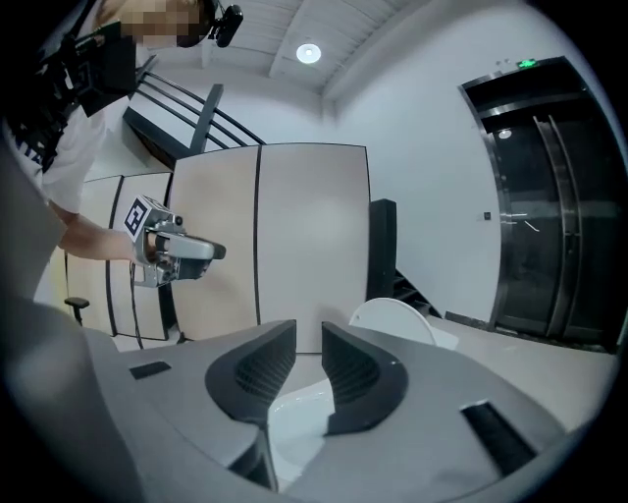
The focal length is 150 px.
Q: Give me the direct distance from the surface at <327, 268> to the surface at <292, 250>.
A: 297mm
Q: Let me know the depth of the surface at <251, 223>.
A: 1091mm
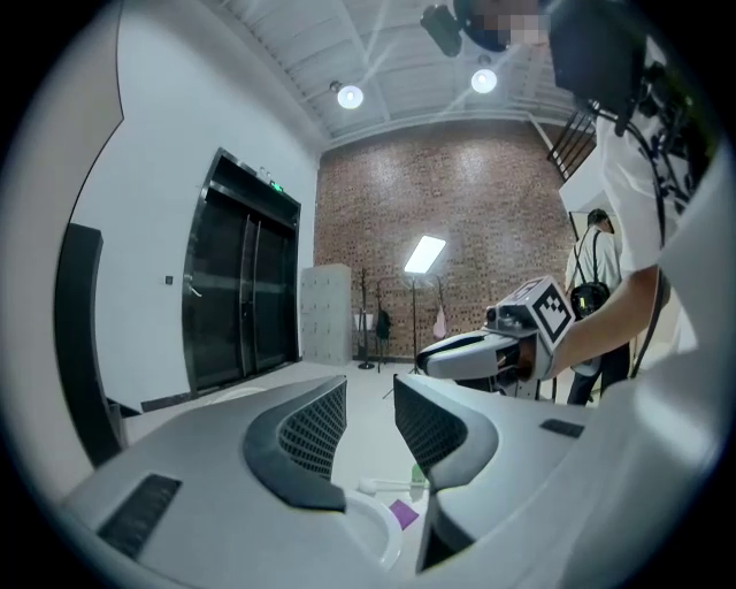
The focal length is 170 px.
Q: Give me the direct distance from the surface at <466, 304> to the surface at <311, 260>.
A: 3189mm
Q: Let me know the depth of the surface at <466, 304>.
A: 2681mm
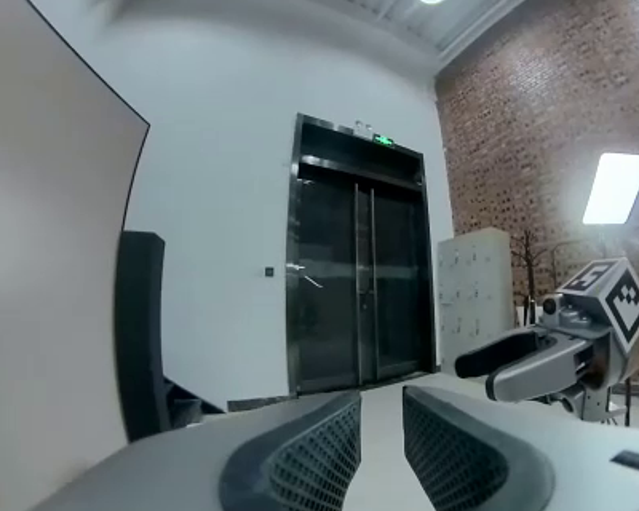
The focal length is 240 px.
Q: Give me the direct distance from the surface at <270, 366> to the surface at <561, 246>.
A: 3263mm
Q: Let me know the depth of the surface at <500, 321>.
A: 2080mm
